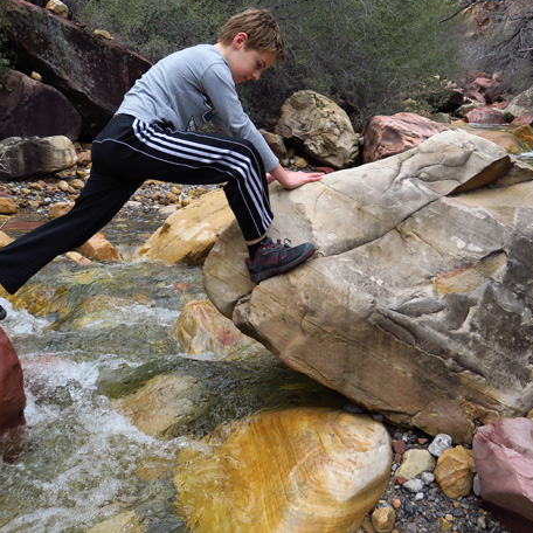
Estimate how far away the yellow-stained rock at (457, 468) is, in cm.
220.7
